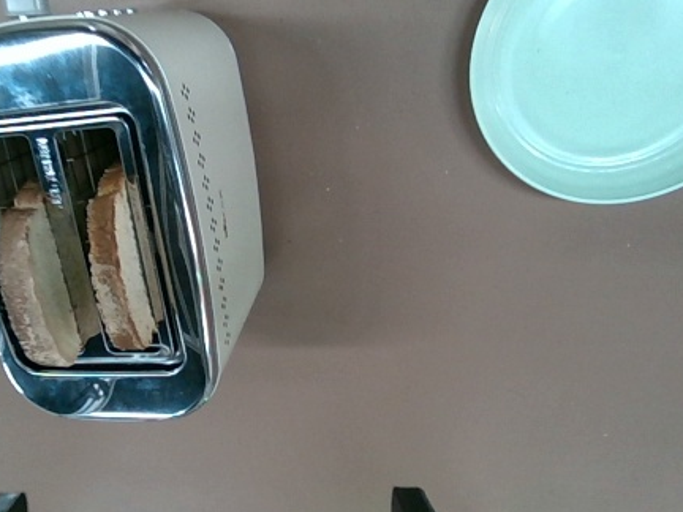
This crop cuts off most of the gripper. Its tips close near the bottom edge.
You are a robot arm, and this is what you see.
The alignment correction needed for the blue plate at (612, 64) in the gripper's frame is 10.1 inches to the right and 7.2 inches up.
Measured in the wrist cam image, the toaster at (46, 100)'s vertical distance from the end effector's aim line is 5.4 inches up.
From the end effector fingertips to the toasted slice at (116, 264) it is 6.9 inches.
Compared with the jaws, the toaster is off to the left.
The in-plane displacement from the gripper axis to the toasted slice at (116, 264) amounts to 2.4 inches to the left and 2.1 inches up.
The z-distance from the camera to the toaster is 12.6 inches.
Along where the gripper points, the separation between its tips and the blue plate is 10.7 inches.
